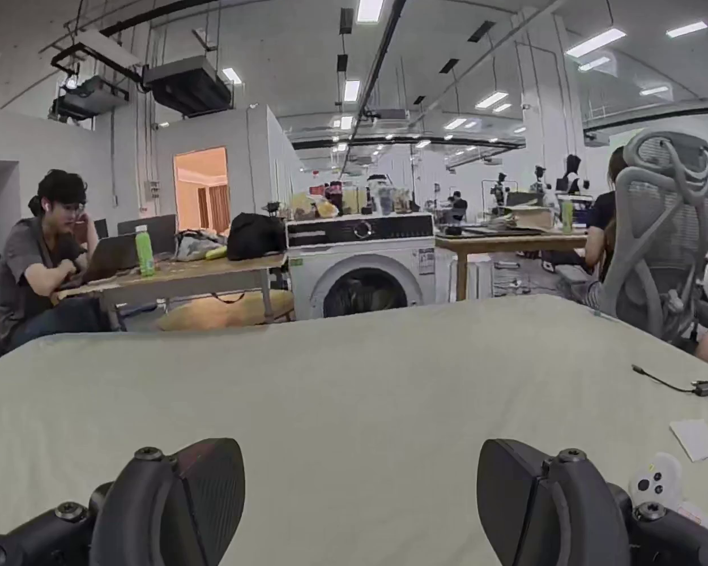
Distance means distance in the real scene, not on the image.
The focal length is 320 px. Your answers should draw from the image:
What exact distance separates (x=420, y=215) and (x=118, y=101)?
234.28 inches

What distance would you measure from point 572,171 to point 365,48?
565.2cm

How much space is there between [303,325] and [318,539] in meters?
0.680

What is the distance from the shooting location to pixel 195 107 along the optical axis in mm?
4804

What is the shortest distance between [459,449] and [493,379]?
19.5 centimetres

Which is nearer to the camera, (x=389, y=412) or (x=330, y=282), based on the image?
(x=389, y=412)

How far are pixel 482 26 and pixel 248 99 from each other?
5.721 metres

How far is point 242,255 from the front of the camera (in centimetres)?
112.6

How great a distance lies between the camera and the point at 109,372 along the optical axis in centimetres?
61.3

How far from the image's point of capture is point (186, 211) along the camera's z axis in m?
5.750

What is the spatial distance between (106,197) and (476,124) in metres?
8.396

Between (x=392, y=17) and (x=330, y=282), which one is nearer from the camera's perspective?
(x=330, y=282)

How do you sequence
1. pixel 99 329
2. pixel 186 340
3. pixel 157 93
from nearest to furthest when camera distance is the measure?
pixel 186 340 → pixel 99 329 → pixel 157 93

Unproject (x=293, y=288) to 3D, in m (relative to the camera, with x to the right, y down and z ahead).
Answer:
(-0.235, 0.020, 1.240)

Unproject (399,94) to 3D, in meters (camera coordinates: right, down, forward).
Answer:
(1.154, -4.906, 7.409)

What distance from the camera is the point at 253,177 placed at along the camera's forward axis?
5.673 m

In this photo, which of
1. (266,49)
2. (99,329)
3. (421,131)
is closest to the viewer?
(99,329)

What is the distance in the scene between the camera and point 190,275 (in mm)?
960

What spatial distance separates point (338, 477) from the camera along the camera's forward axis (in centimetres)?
33.4

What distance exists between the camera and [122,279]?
97.8cm

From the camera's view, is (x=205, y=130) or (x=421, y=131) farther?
(x=421, y=131)

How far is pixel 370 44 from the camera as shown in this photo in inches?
244.90

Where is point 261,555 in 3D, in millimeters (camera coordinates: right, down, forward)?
(-90, 258, 225)
